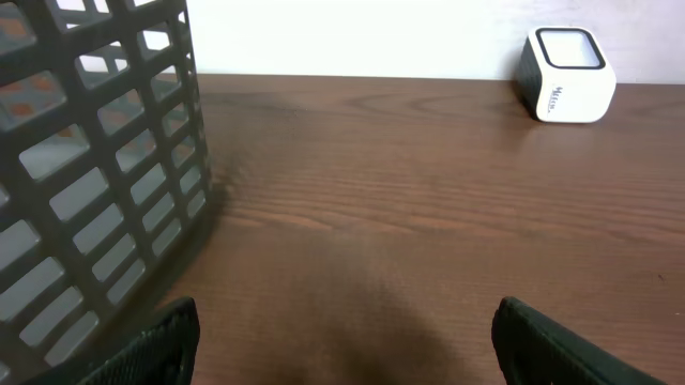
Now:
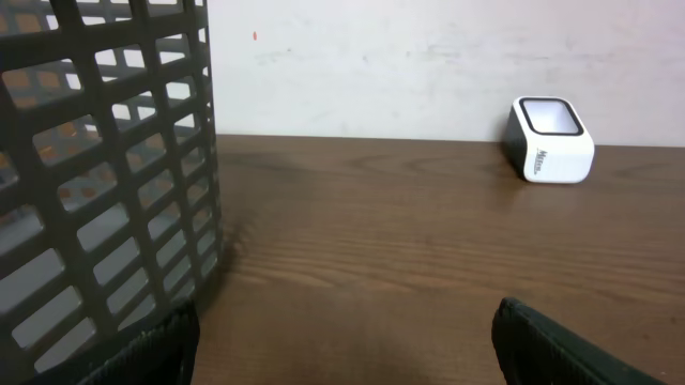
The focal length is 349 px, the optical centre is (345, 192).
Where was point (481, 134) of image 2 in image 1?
[491, 71]
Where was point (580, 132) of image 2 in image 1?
[602, 65]
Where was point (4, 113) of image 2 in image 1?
out of view
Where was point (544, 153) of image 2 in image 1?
[560, 89]
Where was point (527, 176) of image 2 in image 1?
[539, 116]
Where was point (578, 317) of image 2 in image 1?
[590, 258]
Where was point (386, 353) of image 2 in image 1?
[388, 295]
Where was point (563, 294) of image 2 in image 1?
[575, 236]
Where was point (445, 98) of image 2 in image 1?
[454, 31]
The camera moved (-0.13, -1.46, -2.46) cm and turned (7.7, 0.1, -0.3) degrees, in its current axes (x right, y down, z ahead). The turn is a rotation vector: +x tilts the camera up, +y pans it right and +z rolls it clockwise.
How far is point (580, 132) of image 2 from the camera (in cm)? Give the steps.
Same point in image 1: (602, 65)
Lens distortion: small
With the camera's turn undone = (602, 65) rotated by (-7.7, -0.1, 0.3) degrees = (592, 117)
Shift in y = 117 − 132 = -15 px
Pixels from centre = 117 − 192 = -75 px
Depth = (focal length × move down − pixels from centre × move ahead) ÷ shift = (349 × (-1.46) − (-75) × (-2.46)) ÷ (-15) = (-509.54 − 184.5) ÷ (-15) = -694.04 ÷ (-15) = 46.3 cm
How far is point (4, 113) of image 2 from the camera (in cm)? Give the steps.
Same point in image 1: out of view, so can't triangulate
Depth by eye ≈ 11.6 cm
